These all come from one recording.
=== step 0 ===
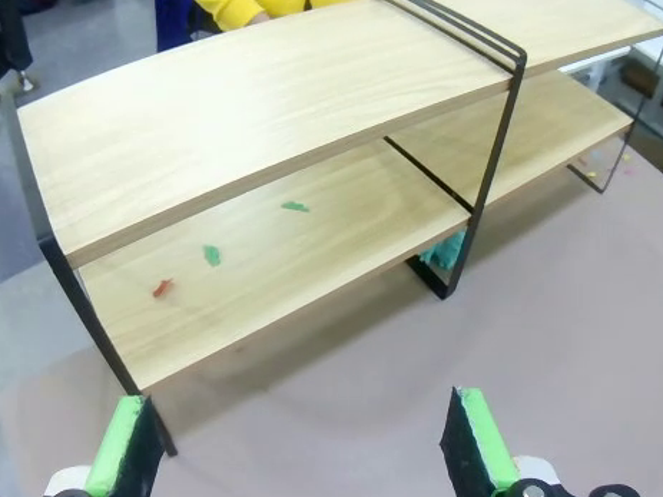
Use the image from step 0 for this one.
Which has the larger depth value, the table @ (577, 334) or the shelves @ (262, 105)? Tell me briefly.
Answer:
For the table @ (577, 334) versus the shelves @ (262, 105), the deeper object is the table.
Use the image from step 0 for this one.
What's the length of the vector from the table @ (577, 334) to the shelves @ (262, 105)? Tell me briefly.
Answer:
The vector from the table @ (577, 334) to the shelves @ (262, 105) has a length of 532 millimetres.
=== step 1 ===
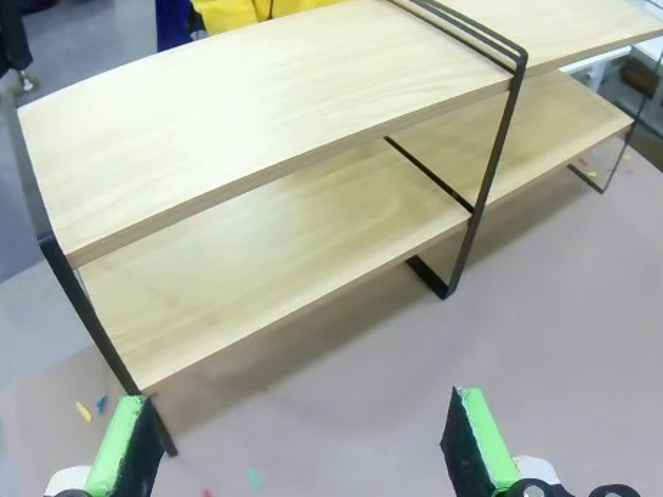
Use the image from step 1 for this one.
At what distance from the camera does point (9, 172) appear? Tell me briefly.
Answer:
From the lens, point (9, 172) is about 2092 millimetres away.
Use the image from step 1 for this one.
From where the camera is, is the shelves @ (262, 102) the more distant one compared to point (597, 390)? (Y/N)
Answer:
N
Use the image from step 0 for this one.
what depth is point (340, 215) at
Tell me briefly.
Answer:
Looking through the camera, point (340, 215) is about 564 millimetres away.
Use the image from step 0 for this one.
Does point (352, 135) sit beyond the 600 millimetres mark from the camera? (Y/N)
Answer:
N
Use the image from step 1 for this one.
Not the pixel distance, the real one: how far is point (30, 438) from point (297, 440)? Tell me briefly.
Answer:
distance from point (30, 438) to point (297, 440) is roughly 328 millimetres
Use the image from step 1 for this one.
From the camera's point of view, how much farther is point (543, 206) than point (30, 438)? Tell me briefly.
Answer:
Point (543, 206) is more remote from the camera than point (30, 438) by 289 millimetres.
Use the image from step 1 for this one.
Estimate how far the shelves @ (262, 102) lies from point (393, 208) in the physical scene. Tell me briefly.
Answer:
Taking depth into account, point (393, 208) and the shelves @ (262, 102) are 234 millimetres apart.
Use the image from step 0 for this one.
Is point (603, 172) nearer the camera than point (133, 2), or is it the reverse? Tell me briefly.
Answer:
Of the two, point (603, 172) and point (133, 2), the one nearest the camera is point (603, 172).
